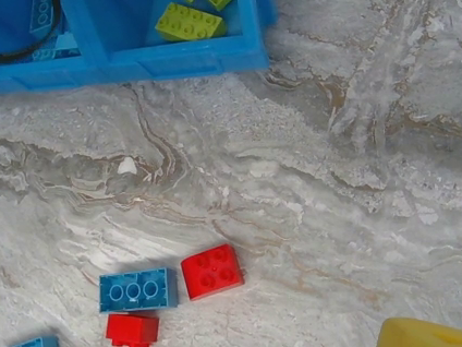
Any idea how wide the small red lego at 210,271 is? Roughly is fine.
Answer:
Something like 4 cm.
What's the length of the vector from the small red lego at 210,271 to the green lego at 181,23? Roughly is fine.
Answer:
Approximately 24 cm.
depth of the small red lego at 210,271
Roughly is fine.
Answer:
33 cm from the camera.
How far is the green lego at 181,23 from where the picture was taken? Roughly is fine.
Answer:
Around 41 cm.
